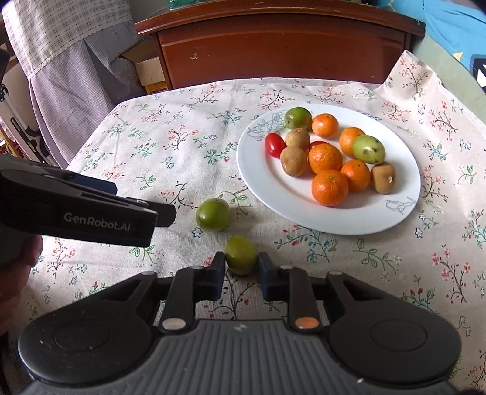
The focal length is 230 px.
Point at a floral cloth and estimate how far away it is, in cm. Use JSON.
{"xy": [167, 147], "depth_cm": 28.4}
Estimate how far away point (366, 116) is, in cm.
25.6
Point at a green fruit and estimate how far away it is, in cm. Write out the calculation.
Location: (213, 215)
Opposite edges: (196, 215), (230, 215)
Size in the image = 230 - 196 = 34 px
Physical size: about 2.8 cm
Distance = focal length * physical size / size in the image = 230 * 2.8 / 34 = 18.9 cm
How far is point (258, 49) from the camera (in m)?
0.312
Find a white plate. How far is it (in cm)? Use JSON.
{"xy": [368, 211], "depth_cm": 17.4}
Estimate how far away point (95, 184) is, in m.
0.177
